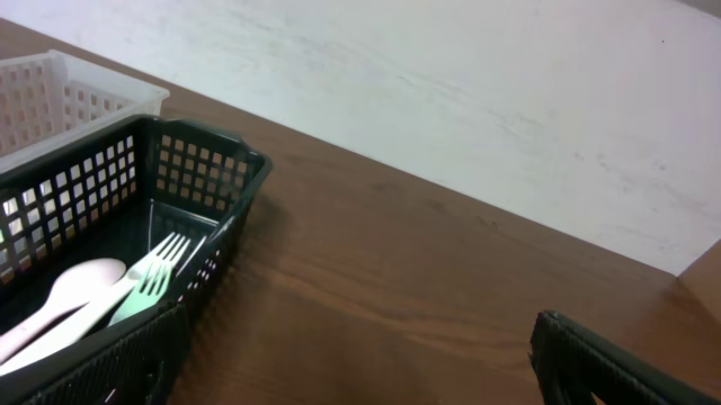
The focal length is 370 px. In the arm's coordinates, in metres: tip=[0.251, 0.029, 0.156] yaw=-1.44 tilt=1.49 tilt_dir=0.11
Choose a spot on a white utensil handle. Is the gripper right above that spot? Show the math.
White utensil handle: at (65, 333)
Where the gripper would land: below the image
Error right in the image ≈ -0.143 m
Error up in the image ≈ 0.085 m
Image right, in the arm's axes = (cos(yaw), sin(yaw)) = (cos(-1.44), sin(-1.44)) = (0.130, -0.991)
Image up, in the arm's axes = (-sin(yaw), cos(yaw)) = (0.991, 0.130)
Move = error right × image right + error up × image up = -0.143 × (0.130, -0.991) + 0.085 × (0.991, 0.130) = (0.066, 0.153) m
Goal = tip + move = (0.251, 0.029) + (0.066, 0.153) = (0.317, 0.182) m
Distance to move = √(0.066² + 0.153²) = 0.167 m
Lined up (within 0.02 m)? 0.167 ≥ 0.02, so no
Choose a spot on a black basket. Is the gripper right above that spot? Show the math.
Black basket: at (156, 178)
Where the gripper would land: below the image
Error right in the image ≈ -0.161 m
Error up in the image ≈ 0.235 m
Image right, in the arm's axes = (cos(yaw), sin(yaw)) = (cos(-1.44), sin(-1.44)) = (0.130, -0.991)
Image up, in the arm's axes = (-sin(yaw), cos(yaw)) = (0.991, 0.130)
Move = error right × image right + error up × image up = -0.161 × (0.130, -0.991) + 0.235 × (0.991, 0.130) = (0.212, 0.190) m
Goal = tip + move = (0.251, 0.029) + (0.212, 0.190) = (0.463, 0.219) m
Distance to move = √(0.212² + 0.190²) = 0.285 m
Lined up (within 0.02 m)? 0.285 ≥ 0.02, so no
